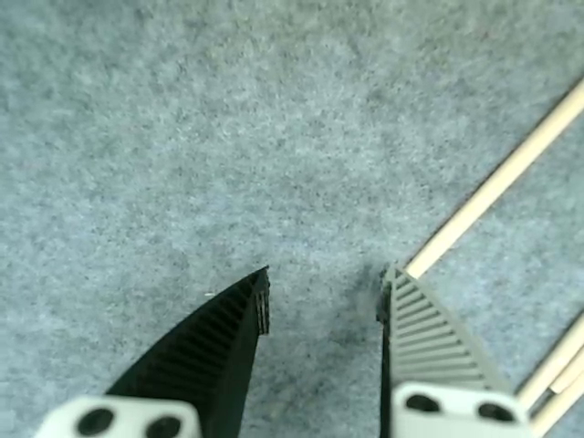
[INFO] distance camera to the chopstick at (498,177): 0.117 meters.
[INFO] distance camera to point (339,80): 0.110 meters.
[INFO] distance camera to point (35,411): 0.155 meters.
[INFO] distance camera to point (451,352): 0.088 meters.
[INFO] distance camera to point (464,389): 0.077 meters.
[INFO] distance camera to point (361,122): 0.114 meters.
